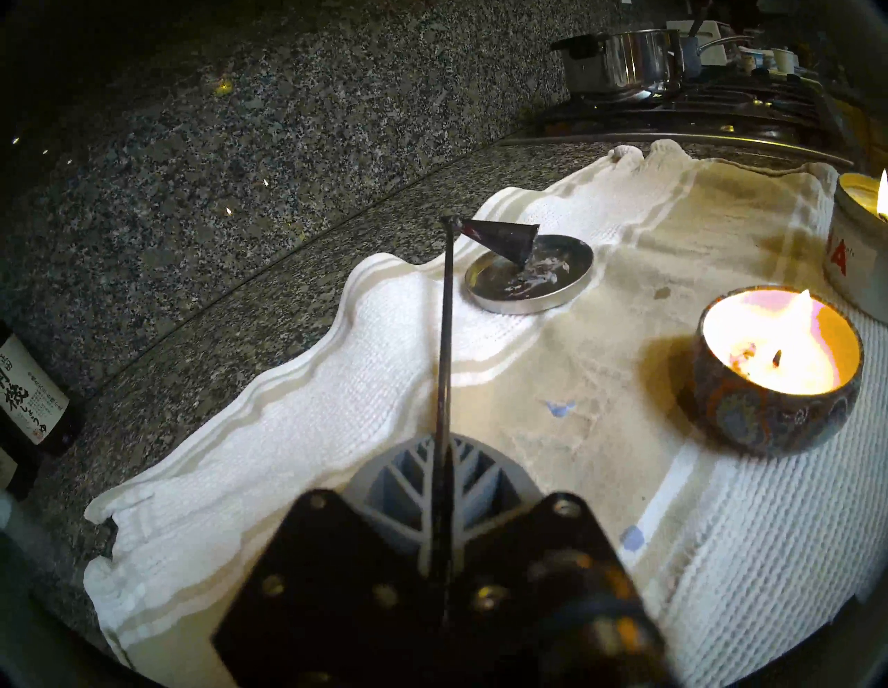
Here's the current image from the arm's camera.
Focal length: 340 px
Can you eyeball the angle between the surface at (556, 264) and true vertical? 88°
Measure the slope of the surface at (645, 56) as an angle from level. 82°
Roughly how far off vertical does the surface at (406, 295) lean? 68°
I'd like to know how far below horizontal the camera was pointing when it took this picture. 38°
